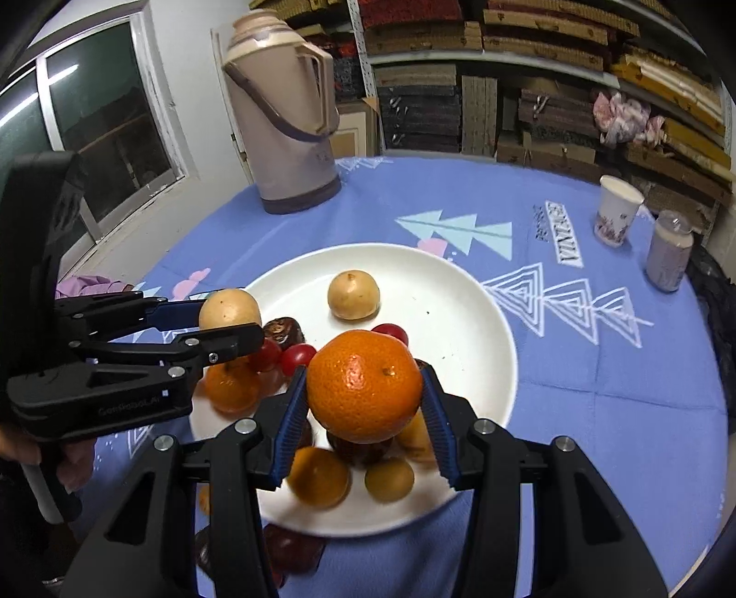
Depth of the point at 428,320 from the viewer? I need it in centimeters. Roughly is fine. Approx. 24 centimeters.
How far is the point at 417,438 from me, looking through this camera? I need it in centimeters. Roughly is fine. Approx. 14 centimeters.
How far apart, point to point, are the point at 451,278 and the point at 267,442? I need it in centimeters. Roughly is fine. Approx. 21 centimeters.
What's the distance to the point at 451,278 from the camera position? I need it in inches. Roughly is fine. Approx. 10 inches.
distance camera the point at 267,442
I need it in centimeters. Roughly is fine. Approx. 7 centimeters.
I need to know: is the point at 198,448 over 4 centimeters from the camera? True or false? True.
